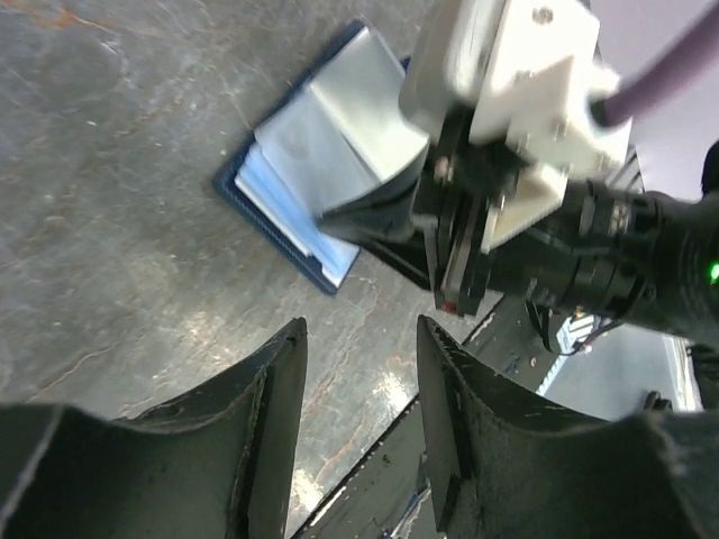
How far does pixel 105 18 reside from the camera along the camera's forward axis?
0.205 m

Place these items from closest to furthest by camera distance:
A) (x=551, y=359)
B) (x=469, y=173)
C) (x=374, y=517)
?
(x=469, y=173) < (x=374, y=517) < (x=551, y=359)

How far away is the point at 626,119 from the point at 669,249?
99mm

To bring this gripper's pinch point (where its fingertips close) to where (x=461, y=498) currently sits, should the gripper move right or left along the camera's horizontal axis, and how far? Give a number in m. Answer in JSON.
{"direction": "right", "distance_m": 0.019}

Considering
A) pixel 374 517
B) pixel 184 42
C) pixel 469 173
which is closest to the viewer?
pixel 469 173

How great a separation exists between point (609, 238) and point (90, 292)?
0.731ft

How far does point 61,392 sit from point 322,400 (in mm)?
144

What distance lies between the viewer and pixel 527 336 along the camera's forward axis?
0.450 m

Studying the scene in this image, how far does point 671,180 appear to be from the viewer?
2.227 feet

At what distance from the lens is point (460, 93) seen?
10.3cm

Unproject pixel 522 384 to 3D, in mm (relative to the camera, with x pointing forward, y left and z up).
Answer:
(438, -156, -114)

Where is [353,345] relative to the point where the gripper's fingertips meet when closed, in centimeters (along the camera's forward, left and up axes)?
(15.3, 0.7, -3.1)

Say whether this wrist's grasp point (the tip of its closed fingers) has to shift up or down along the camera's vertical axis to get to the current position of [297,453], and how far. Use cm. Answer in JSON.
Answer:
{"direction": "down", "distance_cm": 9.3}

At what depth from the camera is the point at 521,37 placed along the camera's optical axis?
0.107 metres

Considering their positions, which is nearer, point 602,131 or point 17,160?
point 602,131

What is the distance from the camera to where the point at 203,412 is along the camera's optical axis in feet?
0.234

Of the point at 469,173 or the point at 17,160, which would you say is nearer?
the point at 469,173

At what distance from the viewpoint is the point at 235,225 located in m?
0.246

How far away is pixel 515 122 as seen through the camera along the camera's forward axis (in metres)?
0.092

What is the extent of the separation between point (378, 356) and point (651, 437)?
289 mm

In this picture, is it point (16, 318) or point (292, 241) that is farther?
point (292, 241)

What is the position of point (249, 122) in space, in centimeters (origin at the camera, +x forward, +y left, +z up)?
(25.3, 6.7, 8.5)

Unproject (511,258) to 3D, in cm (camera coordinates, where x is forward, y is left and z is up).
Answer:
(17.5, -5.8, 0.5)

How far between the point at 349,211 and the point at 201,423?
18.7 cm

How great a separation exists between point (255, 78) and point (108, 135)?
3.56 inches

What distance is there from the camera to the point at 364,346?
1.011ft

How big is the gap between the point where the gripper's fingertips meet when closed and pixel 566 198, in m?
0.098
